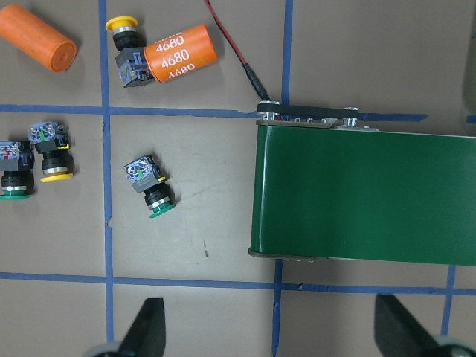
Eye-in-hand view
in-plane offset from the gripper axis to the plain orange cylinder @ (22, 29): left by 10.8 inches, up by 8.2 inches
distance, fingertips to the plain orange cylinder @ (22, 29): 17.3 inches
